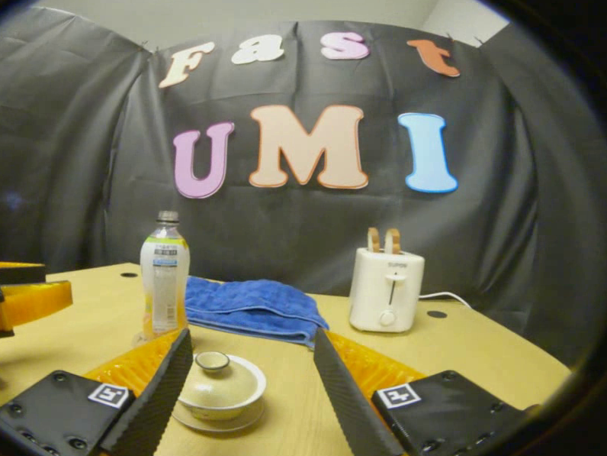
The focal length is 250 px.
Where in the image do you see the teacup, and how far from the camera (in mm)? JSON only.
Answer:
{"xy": [220, 393], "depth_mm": 138}

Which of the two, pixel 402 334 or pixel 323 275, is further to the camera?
pixel 323 275

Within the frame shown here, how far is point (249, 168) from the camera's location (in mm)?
818

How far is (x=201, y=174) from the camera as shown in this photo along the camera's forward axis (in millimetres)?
857

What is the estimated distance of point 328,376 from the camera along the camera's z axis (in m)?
0.108

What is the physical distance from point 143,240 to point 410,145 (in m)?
1.091

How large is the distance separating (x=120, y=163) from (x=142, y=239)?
44.8 centimetres

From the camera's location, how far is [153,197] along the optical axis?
34.32 inches

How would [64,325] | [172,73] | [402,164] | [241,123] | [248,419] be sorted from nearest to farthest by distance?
[248,419] → [64,325] → [402,164] → [241,123] → [172,73]

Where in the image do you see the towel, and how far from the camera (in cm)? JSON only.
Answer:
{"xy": [255, 308], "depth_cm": 41.6}

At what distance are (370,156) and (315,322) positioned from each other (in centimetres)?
59.9

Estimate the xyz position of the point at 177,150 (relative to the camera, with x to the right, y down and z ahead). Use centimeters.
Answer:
(-51.8, -37.9, 88.7)

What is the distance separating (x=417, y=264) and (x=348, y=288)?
367 mm

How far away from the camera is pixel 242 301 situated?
437 millimetres

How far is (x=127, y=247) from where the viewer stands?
0.859 m

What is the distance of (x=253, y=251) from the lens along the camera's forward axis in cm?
81.3

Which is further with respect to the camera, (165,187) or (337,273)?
(165,187)

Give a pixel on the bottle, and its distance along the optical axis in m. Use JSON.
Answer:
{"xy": [164, 279], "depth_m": 0.252}

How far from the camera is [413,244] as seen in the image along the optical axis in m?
0.687

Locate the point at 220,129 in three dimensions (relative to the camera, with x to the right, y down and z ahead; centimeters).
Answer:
(-30.7, -44.1, 84.6)
